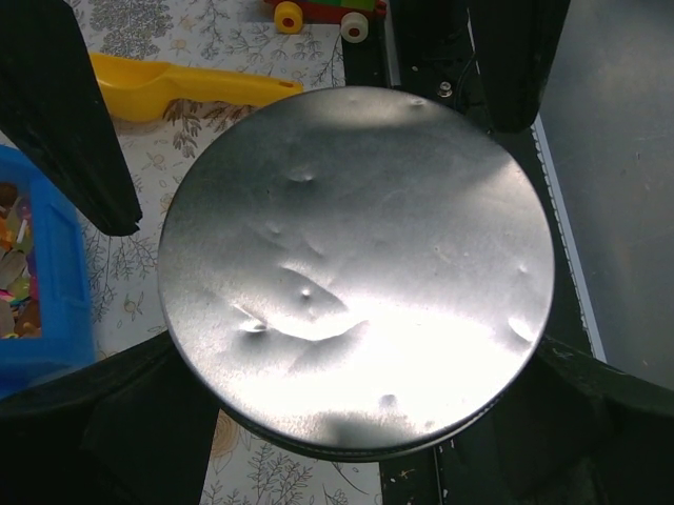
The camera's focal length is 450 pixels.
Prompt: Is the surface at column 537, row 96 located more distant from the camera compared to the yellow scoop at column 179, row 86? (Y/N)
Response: N.

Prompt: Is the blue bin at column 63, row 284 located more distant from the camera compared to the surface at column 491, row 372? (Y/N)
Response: Y.

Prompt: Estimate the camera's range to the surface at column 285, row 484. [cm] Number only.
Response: 29.8

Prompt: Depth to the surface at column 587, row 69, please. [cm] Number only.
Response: 41.3

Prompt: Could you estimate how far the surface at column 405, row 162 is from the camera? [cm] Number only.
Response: 9.9

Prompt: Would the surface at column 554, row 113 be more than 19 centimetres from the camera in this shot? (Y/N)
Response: Y.

